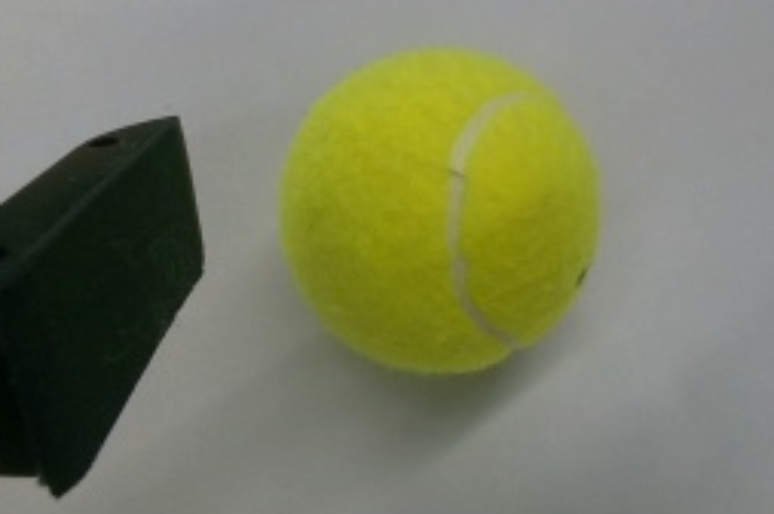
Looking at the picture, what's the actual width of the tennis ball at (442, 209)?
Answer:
About 59 millimetres
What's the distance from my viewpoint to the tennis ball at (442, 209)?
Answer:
About 109 millimetres
